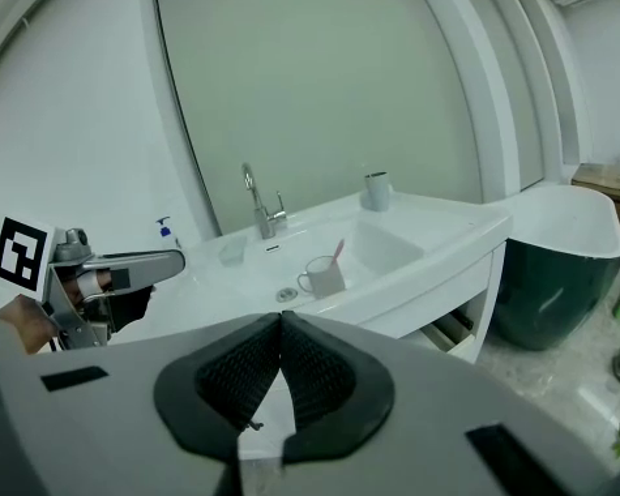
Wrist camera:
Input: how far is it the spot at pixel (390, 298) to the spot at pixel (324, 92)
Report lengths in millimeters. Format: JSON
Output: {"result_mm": 829}
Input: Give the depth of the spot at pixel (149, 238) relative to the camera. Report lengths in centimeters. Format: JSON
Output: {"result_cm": 61.5}
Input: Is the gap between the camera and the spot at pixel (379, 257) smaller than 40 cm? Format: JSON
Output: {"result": false}
